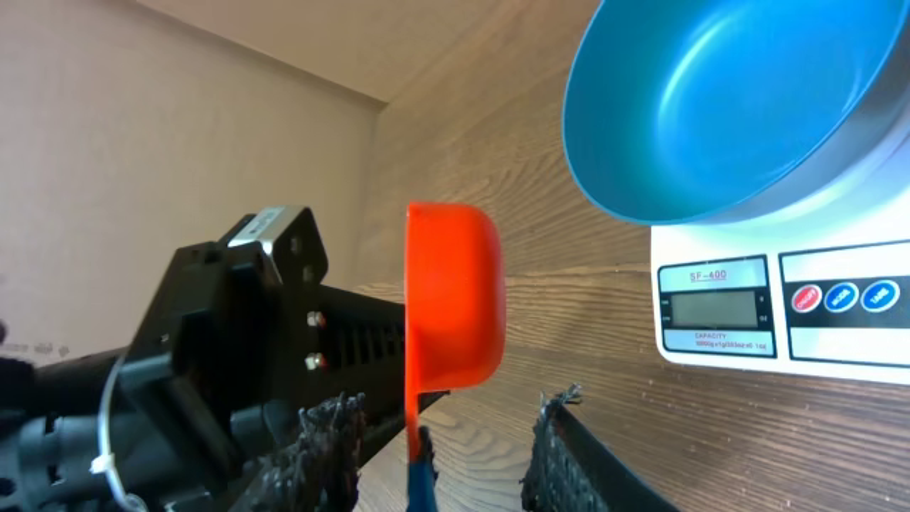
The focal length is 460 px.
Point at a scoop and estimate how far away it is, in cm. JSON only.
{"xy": [452, 256], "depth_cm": 12.4}
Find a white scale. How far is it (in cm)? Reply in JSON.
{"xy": [782, 285], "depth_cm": 24.1}
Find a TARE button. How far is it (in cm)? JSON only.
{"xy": [883, 292], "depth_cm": 20.6}
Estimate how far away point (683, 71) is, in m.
0.29
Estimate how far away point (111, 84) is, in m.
0.71
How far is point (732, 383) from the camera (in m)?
0.27
